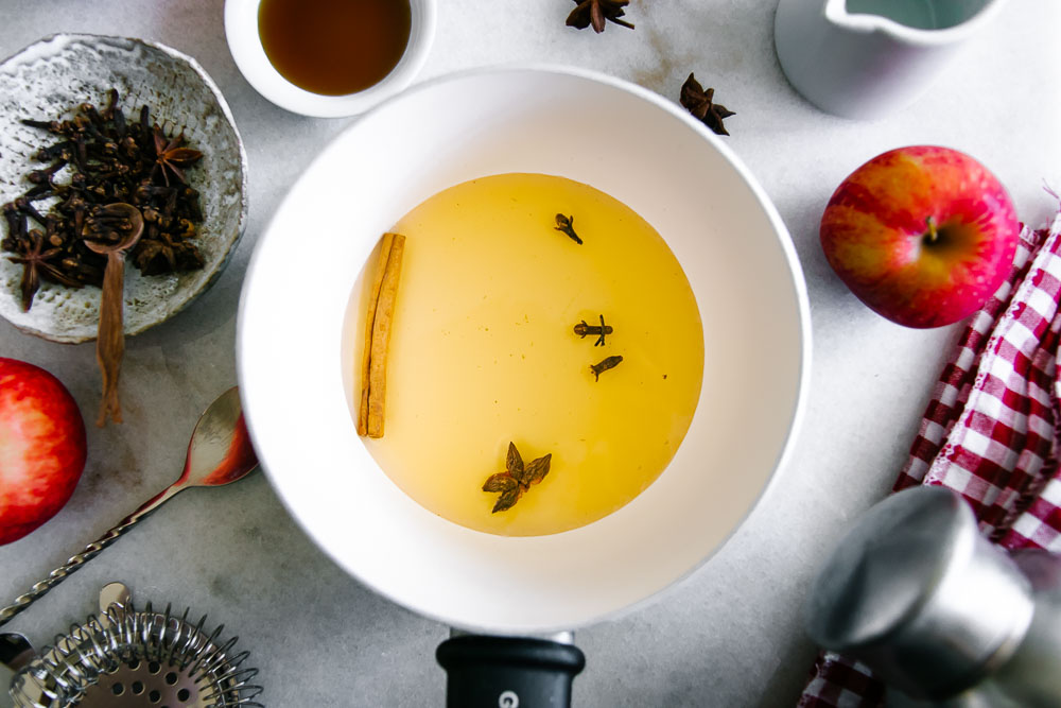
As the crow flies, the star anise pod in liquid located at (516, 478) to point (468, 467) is 19mm.
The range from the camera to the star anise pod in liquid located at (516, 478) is 375mm.
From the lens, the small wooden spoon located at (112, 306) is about 339mm away.
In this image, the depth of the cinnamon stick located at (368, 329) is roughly 376mm.
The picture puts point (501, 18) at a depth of 376mm.
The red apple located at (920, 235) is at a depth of 338mm.
